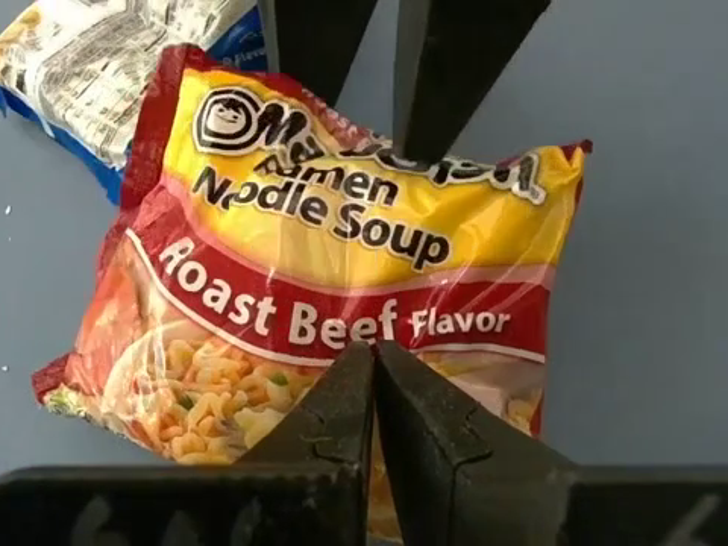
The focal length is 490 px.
Prompt: Along the viewing direction, how far away is the roast beef packet at (343, 288)?
Response: 0.103 metres

Prompt: Is the spot at pixel (29, 211) at a shallower depth than the spot at pixel (12, 499)? Return a boolean.
Response: false

Prompt: From where this photo was taken, how far away is the spot at pixel (90, 181)?
Response: 0.169 metres

Prompt: So how far away from us is the spot at pixel (514, 399) in this picture?
Response: 0.105 metres

Prompt: Looking at this photo, what's the depth of the spot at pixel (539, 304)?
Response: 0.105 metres

